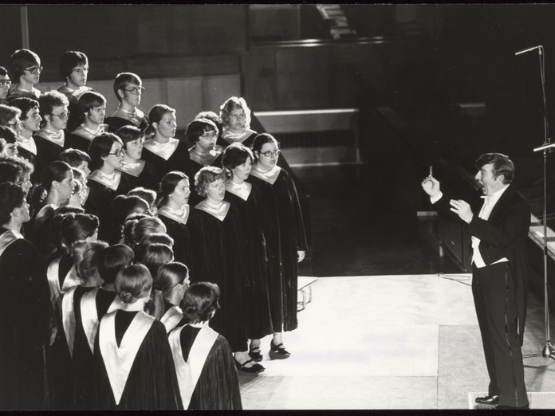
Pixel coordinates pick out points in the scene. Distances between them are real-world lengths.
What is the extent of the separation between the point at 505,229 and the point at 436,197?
0.42m

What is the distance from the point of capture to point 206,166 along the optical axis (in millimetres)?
11561

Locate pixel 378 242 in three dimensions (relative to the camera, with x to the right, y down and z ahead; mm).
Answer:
(658, 226, 12361)

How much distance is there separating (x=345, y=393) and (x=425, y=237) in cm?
155

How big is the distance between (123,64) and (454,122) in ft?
7.99

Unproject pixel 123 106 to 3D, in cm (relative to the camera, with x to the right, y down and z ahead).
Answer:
(-98, -65, 1209)

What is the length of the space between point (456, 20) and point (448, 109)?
1353 mm

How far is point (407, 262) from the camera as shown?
12.2 metres

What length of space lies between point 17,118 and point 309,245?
79.6 inches

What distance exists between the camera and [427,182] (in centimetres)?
1046

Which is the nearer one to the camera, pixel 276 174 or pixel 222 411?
pixel 222 411

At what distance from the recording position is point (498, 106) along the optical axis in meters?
13.4

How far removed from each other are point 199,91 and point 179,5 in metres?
0.56

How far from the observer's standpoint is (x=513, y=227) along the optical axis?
33.9ft

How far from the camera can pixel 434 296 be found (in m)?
11.8

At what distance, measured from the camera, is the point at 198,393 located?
32.8 feet

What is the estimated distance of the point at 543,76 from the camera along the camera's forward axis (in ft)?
37.7

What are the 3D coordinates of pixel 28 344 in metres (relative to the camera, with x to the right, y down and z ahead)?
(-1.38, 0.76, 10.49)

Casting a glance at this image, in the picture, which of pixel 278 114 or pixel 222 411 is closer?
pixel 222 411

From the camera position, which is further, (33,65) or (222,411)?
(33,65)

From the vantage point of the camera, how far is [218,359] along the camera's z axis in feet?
31.6
